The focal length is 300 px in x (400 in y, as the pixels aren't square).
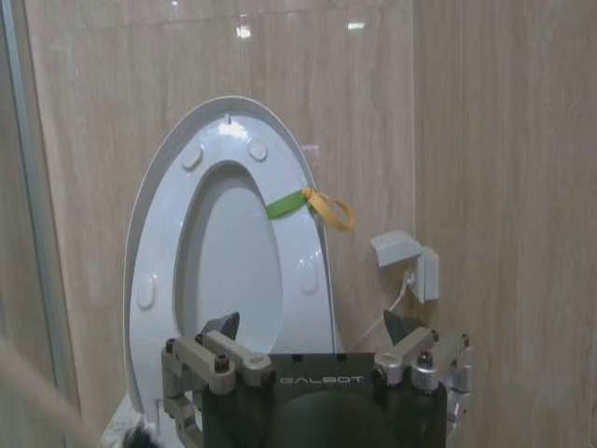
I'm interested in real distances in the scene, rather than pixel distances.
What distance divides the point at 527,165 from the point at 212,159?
54.1cm

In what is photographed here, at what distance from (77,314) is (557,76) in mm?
1209

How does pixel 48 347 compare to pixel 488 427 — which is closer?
pixel 488 427

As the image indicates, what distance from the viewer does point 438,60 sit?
2.364 feet

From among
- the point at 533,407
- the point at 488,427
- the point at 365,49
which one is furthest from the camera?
the point at 365,49

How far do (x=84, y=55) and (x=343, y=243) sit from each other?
0.831 meters

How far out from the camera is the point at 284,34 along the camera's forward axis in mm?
839

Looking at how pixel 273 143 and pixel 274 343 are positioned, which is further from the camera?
pixel 273 143

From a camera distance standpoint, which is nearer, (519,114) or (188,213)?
(519,114)

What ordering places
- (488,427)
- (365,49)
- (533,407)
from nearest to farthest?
(533,407) → (488,427) → (365,49)

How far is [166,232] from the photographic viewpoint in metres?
0.572

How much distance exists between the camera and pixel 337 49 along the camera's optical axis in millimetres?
849

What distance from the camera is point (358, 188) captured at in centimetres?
90.1

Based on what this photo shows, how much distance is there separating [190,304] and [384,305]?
0.595m

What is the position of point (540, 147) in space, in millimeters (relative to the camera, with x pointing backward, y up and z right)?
(-443, 90, 356)

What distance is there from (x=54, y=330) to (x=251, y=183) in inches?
30.12

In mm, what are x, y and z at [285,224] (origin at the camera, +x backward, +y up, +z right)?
(-562, 6, -26)

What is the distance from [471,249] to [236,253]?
0.484 metres

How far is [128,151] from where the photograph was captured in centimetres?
87.5

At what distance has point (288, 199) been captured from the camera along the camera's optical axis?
0.565 metres

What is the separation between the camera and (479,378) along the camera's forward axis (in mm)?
598

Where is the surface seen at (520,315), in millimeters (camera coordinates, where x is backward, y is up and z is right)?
(-493, -108, 363)

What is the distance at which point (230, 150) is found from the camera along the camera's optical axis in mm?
594
